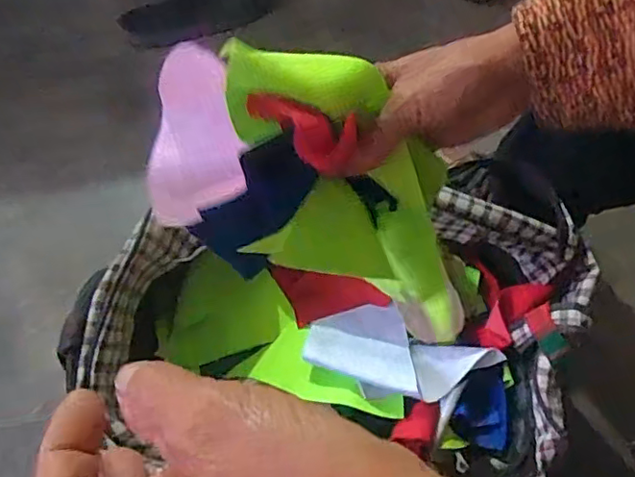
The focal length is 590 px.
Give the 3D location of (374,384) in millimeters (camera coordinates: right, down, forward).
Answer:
(53, 136, 556)

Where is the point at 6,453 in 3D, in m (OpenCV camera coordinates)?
(-0.346, 0.239, 0.660)

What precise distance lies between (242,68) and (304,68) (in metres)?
0.041

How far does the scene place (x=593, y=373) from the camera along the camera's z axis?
0.679m

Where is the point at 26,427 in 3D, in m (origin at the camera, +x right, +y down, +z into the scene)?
(-0.337, 0.219, 0.687)

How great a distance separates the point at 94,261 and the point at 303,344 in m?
0.360

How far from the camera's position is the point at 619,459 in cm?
64.1

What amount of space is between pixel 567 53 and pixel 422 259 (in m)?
0.191

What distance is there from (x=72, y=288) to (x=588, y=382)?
65.1 cm

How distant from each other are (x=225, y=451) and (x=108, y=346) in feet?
1.323

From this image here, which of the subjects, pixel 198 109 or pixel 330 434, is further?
pixel 198 109

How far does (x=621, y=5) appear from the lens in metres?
0.310

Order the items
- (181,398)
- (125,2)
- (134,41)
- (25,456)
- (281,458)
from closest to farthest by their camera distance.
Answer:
(281,458) → (181,398) → (25,456) → (134,41) → (125,2)

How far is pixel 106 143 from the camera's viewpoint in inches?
36.52

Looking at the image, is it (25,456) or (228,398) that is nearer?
(228,398)

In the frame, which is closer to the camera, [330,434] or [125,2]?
[330,434]

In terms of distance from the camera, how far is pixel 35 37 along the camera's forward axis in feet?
3.252

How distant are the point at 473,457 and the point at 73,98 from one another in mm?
792

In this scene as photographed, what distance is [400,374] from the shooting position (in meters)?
0.556

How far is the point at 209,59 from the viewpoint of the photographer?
0.335 metres

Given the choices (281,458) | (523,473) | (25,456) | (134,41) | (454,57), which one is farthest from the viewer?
(134,41)

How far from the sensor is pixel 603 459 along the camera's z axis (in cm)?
64.4

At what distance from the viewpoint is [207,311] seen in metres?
0.652
